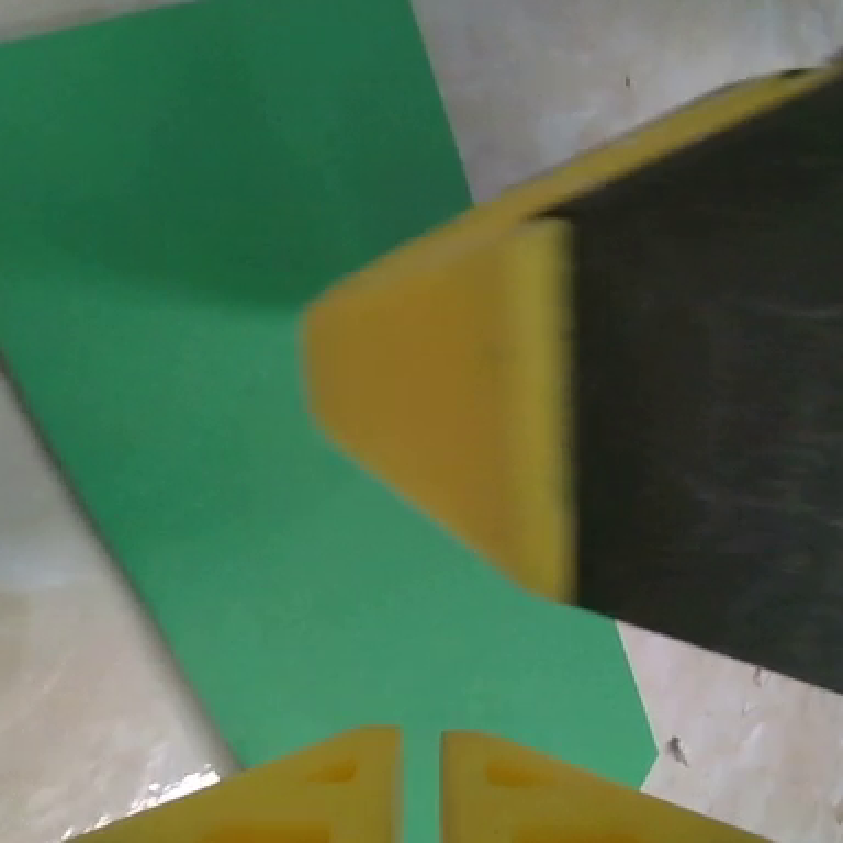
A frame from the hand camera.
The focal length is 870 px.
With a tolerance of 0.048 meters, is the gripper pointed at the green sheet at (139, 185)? No
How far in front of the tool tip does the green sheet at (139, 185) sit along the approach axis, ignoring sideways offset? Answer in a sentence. The gripper's remaining advance to be level with the green sheet at (139, 185) is 6.2 centimeters.
